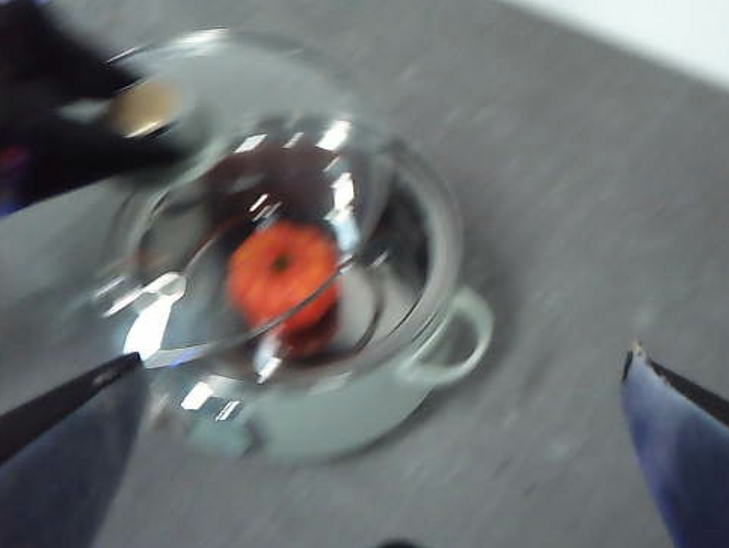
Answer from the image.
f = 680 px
Question: Guess how far the pot at (331,406) is from the lens. Give it in centimetres. Return JSON.
Answer: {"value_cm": 42.0}

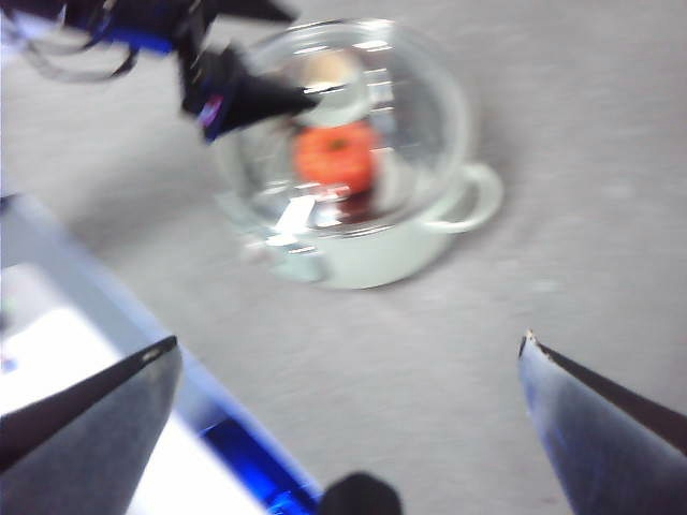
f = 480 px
Question: Guess how far the spot at pixel (499,144) is from the lens. Give it in centimetres. Return JSON.
Answer: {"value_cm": 56.8}

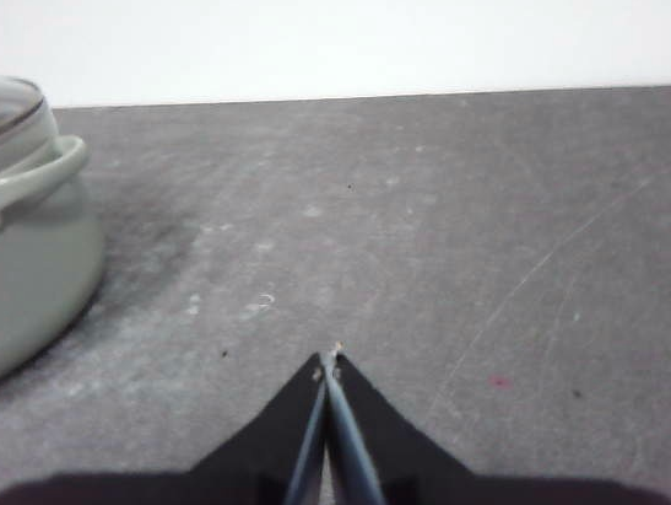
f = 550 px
Question: Guess how far the spot at pixel (302,348) is from the lens. Give it in centimetres. Return JSON.
Answer: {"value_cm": 32.9}

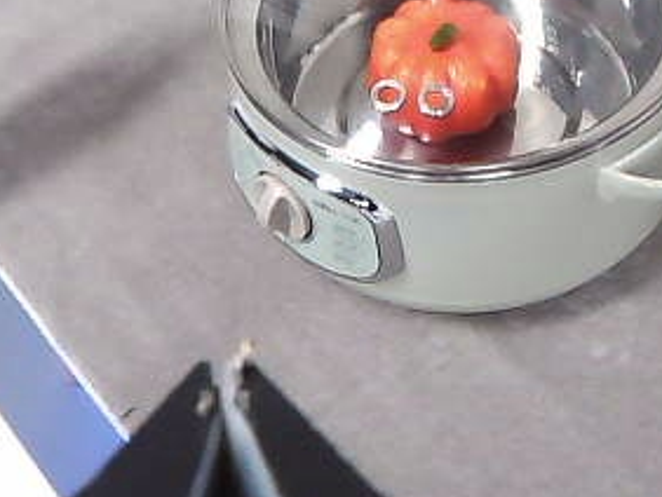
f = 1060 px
Question: Guess how far the orange-red pumpkin at (442,62) is from the lens. Give it in centimetres. Return JSON.
Answer: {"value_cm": 55.1}

